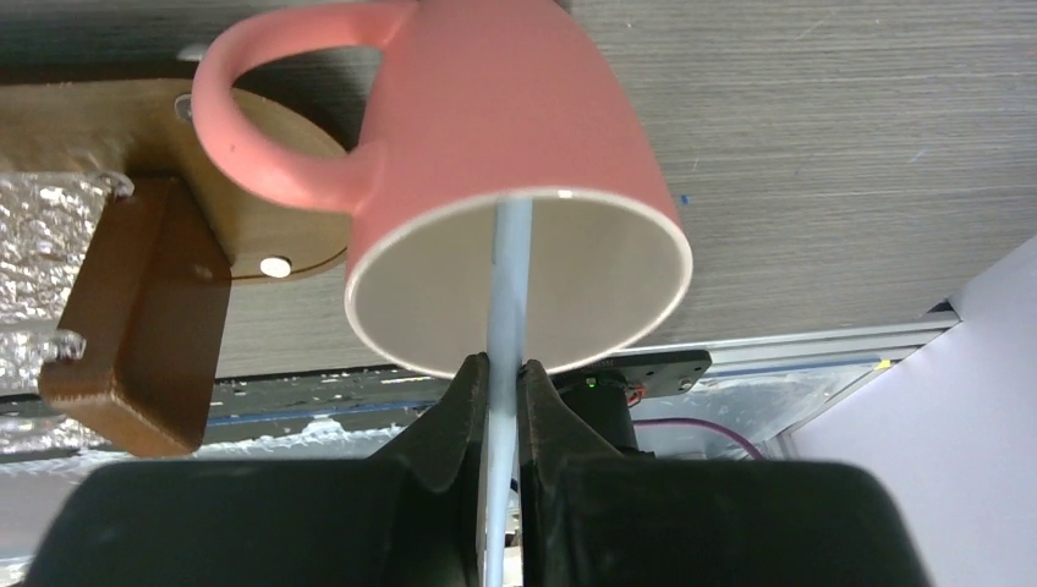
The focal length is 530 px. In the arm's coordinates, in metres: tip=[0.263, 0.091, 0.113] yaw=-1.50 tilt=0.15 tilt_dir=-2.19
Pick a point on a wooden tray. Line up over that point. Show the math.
Wooden tray: pixel (84, 125)
Going straight down, the gripper lands at: (489, 267)
Error right in the image: about -0.115 m
Error up in the image: about 0.035 m
Image right, in the arm's axes = (cos(yaw), sin(yaw)) = (cos(-1.50), sin(-1.50)) = (0.071, -0.997)
Image up, in the arm's axes = (-sin(yaw), cos(yaw)) = (0.997, 0.071)
Move = error right * image right + error up * image up = -0.115 * (0.071, -0.997) + 0.035 * (0.997, 0.071) = (0.027, 0.117) m
Target = tip + move = (0.263, 0.091) + (0.027, 0.117) = (0.290, 0.208) m
Length of the move = sqrt(0.027^2 + 0.117^2) = 0.120 m
Lined up before moving (within 0.02 m)? 0.120 >= 0.02, so no
